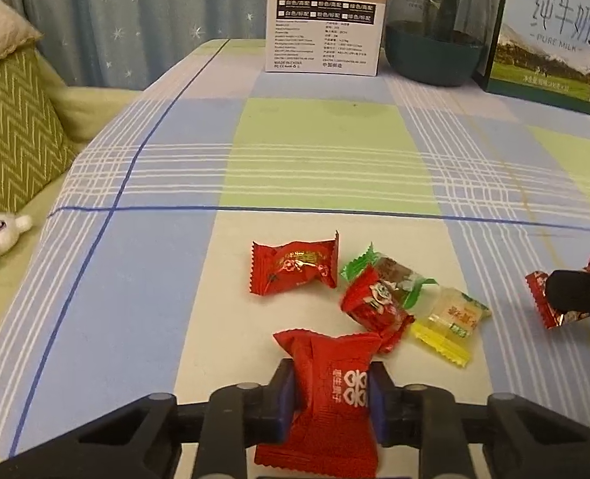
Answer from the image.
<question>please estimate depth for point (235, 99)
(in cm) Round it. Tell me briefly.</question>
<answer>From the lens, point (235, 99) is about 39 cm away.</answer>
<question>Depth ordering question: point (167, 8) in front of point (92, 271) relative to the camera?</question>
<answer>no</answer>
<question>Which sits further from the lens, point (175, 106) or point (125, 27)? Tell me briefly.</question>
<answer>Checking point (125, 27) against point (175, 106), the farther from the camera turns out to be point (125, 27).</answer>
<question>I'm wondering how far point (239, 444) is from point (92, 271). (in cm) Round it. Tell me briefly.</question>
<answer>The real-world distance between point (92, 271) and point (239, 444) is approximately 19 cm.</answer>
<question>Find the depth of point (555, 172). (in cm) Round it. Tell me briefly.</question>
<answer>The range from the camera to point (555, 172) is 31 cm.</answer>
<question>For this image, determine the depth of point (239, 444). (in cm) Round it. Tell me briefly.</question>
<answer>Point (239, 444) appears at a camera distance of 7 cm.</answer>
